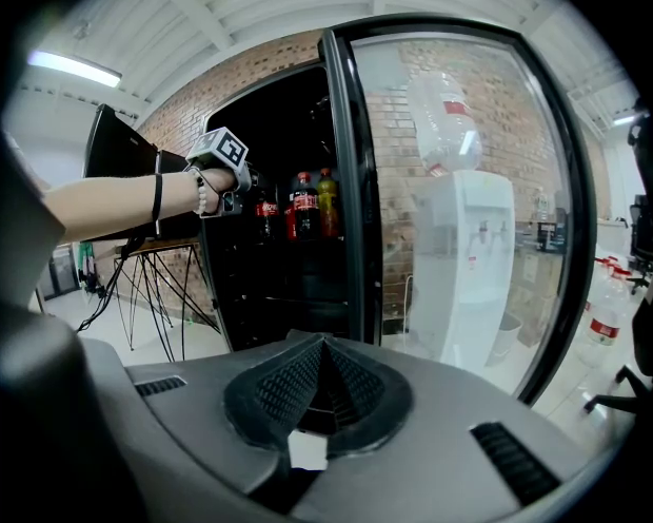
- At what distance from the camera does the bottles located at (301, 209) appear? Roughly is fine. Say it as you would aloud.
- Fourteen inches.
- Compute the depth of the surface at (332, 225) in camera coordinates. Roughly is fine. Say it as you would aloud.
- Nineteen inches.
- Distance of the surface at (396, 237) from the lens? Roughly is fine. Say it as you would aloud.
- Thirty-five inches.
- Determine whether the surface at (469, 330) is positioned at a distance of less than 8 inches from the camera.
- No.
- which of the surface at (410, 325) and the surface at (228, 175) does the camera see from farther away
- The surface at (410, 325).
